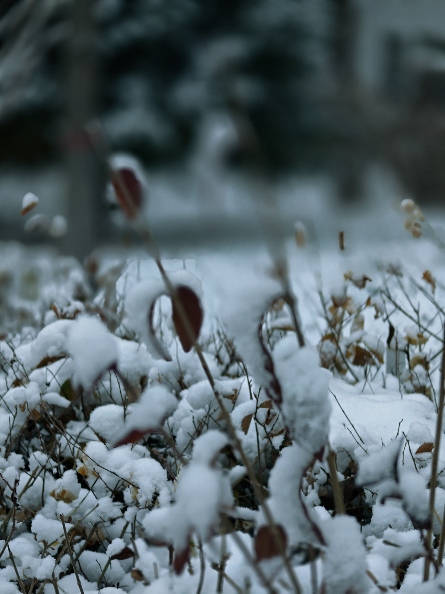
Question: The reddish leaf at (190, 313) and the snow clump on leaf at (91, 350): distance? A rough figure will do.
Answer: Roughly 56 millimeters

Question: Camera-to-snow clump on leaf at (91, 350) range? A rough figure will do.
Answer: Roughly 360 millimeters

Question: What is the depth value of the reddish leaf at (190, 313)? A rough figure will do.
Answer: Roughly 381 millimeters

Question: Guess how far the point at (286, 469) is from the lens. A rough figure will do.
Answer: Roughly 374 millimeters

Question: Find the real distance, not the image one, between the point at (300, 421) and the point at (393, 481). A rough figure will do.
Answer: Roughly 88 millimeters

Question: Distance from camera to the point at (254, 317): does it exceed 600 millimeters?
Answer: No

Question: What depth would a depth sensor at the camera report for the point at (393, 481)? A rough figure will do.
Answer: Roughly 410 millimeters

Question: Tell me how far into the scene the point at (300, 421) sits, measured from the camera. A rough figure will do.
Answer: Roughly 360 millimeters

